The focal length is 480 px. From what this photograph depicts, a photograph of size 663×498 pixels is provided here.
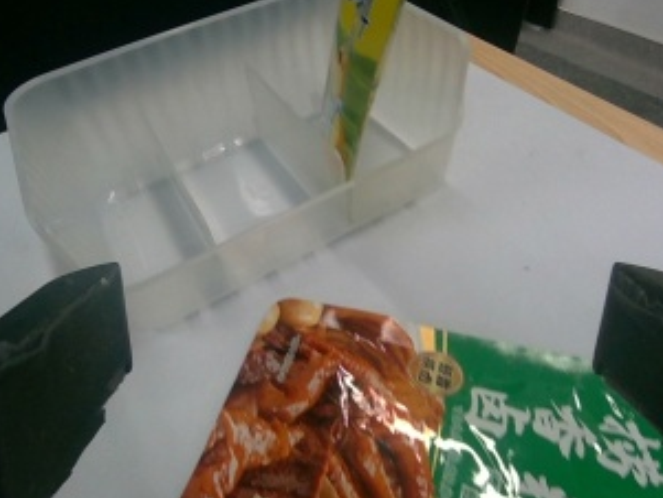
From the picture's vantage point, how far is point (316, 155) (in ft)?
0.927

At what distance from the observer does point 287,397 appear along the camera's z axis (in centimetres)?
22.4

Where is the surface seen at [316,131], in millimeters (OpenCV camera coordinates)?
(-9, -66, 267)

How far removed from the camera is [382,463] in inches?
7.79

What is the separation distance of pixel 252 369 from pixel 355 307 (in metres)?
0.064

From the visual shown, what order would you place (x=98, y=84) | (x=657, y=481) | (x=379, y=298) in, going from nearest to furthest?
1. (x=657, y=481)
2. (x=379, y=298)
3. (x=98, y=84)

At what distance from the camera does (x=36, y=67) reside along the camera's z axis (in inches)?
42.21

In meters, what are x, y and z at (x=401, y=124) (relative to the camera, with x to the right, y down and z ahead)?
(0.050, -0.088, 0.342)

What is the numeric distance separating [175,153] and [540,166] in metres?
0.252

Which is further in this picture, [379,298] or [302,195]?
[302,195]

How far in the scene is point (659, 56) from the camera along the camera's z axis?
1.470 m

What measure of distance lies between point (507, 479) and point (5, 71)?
126.2 centimetres

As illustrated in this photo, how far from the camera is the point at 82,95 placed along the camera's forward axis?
0.288 m

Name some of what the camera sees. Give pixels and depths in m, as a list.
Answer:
- container (186,87): 0.317 m
- packet (349,428): 0.208 m

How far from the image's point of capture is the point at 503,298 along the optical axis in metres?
0.259

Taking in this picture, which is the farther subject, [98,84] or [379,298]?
[98,84]

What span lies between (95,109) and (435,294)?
23.6 cm

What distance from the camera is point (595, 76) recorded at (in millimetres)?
1511
